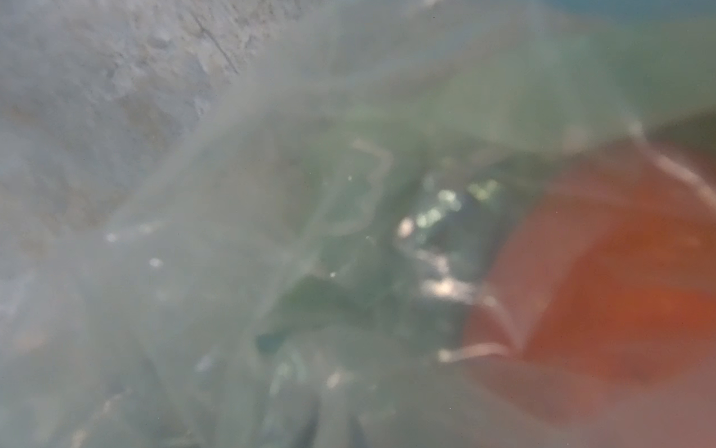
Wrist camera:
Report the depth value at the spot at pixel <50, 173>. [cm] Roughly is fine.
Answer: About 8 cm.
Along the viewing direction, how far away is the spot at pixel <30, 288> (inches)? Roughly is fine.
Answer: About 3 in.
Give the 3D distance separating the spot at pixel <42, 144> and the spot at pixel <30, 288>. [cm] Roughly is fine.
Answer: About 3 cm.
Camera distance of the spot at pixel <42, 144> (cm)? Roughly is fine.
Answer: About 7 cm.
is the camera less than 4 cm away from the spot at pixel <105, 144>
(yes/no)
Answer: No.
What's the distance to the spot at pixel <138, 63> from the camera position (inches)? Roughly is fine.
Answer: About 3 in.
